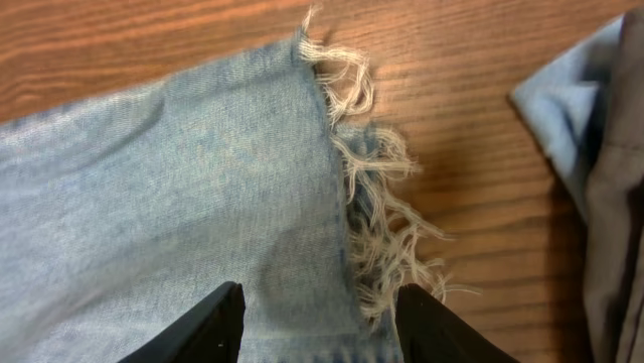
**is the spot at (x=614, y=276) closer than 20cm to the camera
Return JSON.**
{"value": true}

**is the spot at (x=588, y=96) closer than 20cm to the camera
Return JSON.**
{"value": true}

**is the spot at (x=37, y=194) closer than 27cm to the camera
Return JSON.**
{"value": true}

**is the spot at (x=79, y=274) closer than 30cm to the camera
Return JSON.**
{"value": true}

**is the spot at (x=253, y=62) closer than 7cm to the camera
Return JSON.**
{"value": false}

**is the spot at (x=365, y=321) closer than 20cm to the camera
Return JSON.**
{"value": true}

